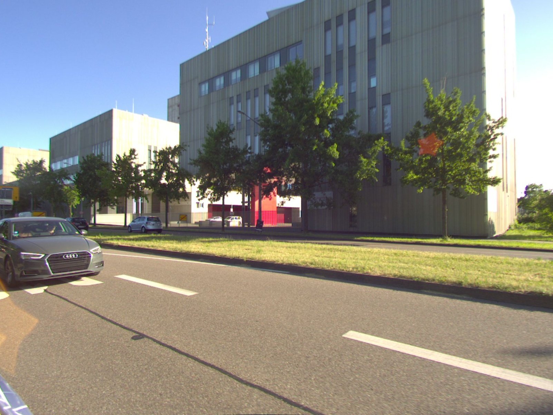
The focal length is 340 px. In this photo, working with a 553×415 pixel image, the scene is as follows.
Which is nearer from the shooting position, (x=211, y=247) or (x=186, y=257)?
(x=186, y=257)

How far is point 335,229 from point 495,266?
82.5 ft

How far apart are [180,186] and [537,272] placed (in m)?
37.3

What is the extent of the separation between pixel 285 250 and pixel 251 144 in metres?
29.8

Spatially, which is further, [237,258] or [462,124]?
[462,124]

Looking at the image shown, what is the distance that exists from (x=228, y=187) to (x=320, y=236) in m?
10.0

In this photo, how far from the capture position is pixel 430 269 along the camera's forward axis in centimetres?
742

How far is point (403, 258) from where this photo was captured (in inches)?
374

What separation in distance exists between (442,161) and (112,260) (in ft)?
65.0

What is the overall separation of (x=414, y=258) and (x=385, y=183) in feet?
70.3

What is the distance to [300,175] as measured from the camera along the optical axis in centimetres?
2561

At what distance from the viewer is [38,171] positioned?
2780 inches

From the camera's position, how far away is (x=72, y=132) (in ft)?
254

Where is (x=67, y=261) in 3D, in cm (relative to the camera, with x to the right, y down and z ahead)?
(-496, 125, 804)

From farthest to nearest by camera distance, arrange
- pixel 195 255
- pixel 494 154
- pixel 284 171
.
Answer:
pixel 284 171, pixel 494 154, pixel 195 255

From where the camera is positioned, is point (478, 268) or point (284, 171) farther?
point (284, 171)

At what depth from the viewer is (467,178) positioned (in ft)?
65.6

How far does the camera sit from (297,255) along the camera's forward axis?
1052cm

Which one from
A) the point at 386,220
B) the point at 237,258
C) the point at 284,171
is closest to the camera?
the point at 237,258

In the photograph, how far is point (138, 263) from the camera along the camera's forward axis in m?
10.4

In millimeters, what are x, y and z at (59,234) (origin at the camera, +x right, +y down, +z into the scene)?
(-5761, 690, 8955)

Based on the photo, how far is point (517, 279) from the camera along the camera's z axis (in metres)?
6.37

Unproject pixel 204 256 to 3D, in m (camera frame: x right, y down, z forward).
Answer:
(-2.23, 1.47, 10.58)
